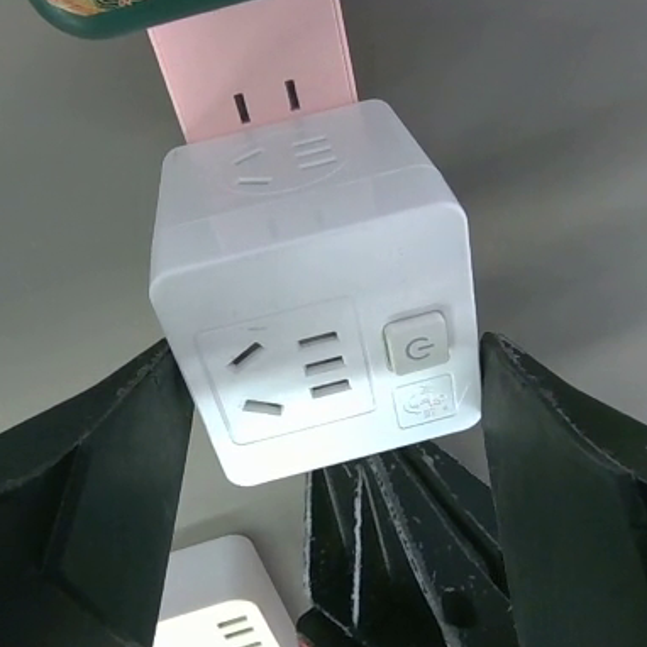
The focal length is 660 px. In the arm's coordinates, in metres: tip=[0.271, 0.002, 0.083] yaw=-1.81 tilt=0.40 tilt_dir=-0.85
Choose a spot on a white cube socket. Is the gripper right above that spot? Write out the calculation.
White cube socket: pixel (312, 280)
Where the gripper would land: (334, 348)
Offset right in the picture ≈ -0.008 m
Offset up in the picture ≈ 0.027 m
Picture right, in the arm's axes = (cos(yaw), sin(yaw)) = (cos(-1.81), sin(-1.81)) = (-0.237, -0.972)
Picture up, in the arm's axes = (-sin(yaw), cos(yaw)) = (0.972, -0.237)
Move = offset right × picture right + offset up × picture up = -0.008 × (-0.237, -0.972) + 0.027 × (0.972, -0.237) = (0.028, 0.001) m
New position = tip + move = (0.271, 0.002) + (0.028, 0.001) = (0.299, 0.003) m
Distance to move = √(0.028² + 0.001²) = 0.028 m
Lined up (within 0.02 m)? 0.028 ≥ 0.02, so no
